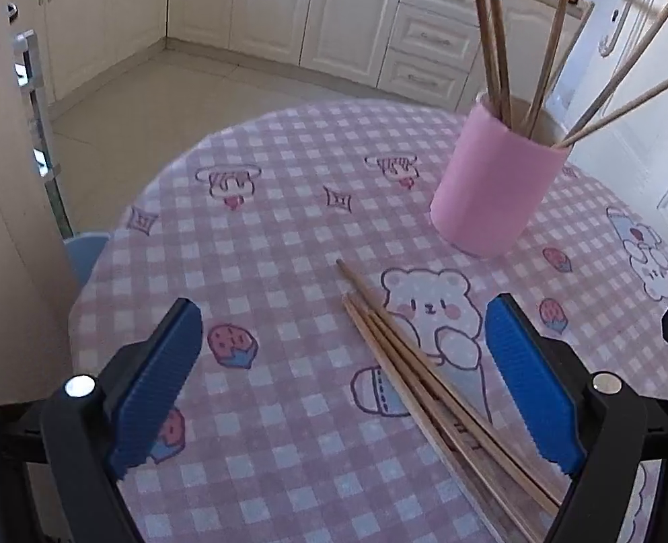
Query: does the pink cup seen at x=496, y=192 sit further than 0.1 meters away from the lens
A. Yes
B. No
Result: A
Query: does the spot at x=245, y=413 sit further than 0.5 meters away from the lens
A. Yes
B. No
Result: B
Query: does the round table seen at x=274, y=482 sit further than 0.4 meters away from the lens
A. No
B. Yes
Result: A
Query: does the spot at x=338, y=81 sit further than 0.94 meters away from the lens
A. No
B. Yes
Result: B
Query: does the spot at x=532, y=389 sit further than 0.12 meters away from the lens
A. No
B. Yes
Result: A
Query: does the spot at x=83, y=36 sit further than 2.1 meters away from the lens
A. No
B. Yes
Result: A
